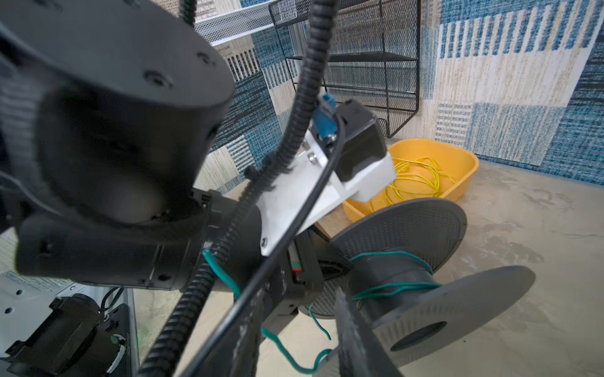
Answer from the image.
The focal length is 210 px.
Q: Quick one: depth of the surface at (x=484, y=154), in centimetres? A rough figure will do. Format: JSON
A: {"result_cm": 48}
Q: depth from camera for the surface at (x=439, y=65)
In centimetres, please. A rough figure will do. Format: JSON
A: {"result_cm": 47}
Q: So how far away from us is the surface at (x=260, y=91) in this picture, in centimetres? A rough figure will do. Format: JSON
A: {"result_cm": 70}
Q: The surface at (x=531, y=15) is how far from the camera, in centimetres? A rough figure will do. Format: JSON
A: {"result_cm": 34}
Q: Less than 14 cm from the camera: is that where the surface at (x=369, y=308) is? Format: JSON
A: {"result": false}
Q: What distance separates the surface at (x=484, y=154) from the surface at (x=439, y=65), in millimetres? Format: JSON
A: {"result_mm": 216}
